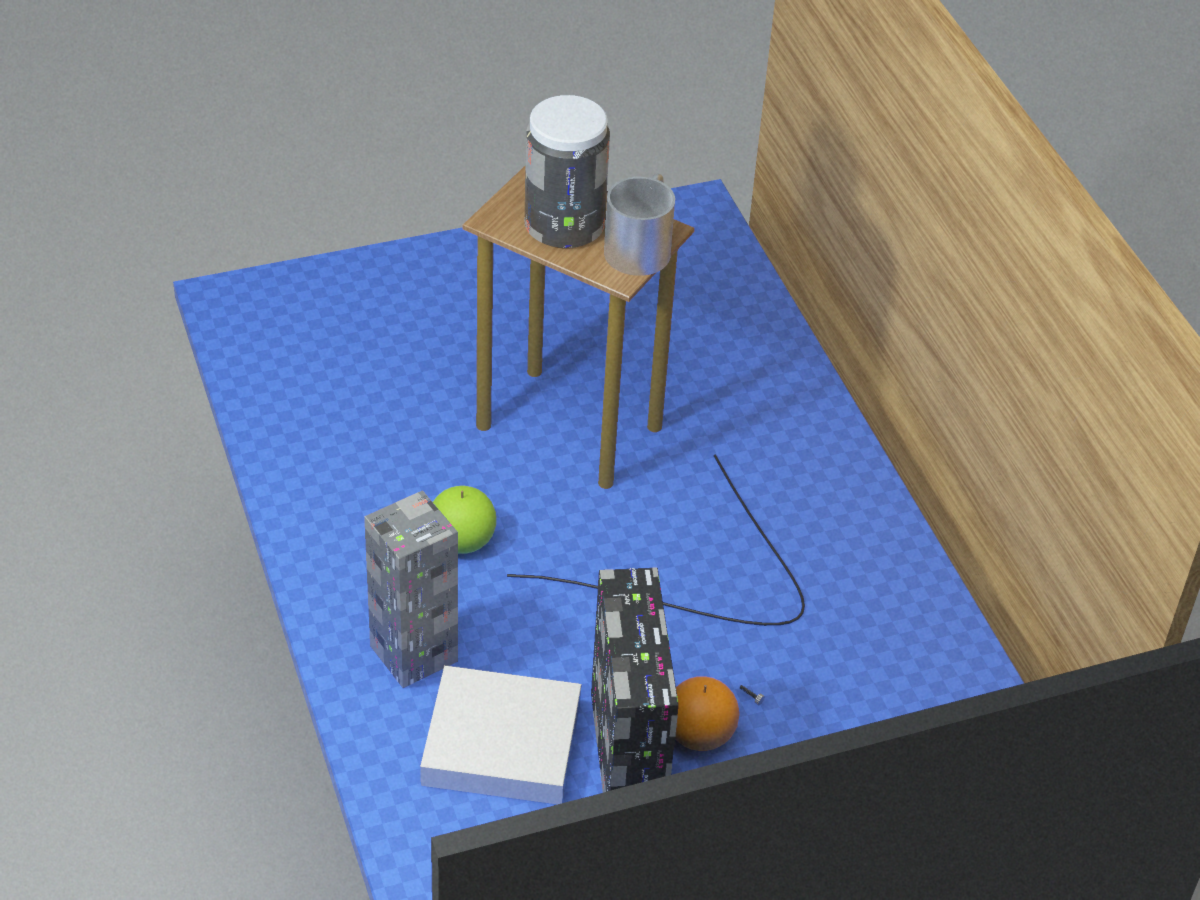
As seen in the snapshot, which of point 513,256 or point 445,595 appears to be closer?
point 445,595

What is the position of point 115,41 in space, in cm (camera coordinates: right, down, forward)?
(-96.4, -81.3, 451.8)

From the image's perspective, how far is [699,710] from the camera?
2337mm

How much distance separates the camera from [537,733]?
92.46 inches

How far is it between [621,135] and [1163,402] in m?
2.331

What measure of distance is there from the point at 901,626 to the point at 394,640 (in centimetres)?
56.6

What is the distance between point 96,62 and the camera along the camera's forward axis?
446.7 cm

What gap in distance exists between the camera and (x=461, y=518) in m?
2.515

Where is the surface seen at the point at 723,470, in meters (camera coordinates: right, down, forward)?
(0.145, 0.024, 2.670)

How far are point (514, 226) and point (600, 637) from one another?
48.4 cm

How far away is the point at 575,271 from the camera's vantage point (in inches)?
96.08

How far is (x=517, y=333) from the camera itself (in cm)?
282.7

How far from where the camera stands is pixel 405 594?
232.1 centimetres

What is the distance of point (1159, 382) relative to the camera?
2.167 m

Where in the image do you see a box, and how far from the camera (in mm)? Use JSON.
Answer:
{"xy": [501, 735], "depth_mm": 2345}

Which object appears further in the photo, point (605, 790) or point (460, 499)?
point (460, 499)

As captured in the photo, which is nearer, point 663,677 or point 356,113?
point 663,677

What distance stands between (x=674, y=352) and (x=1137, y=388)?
74.5cm
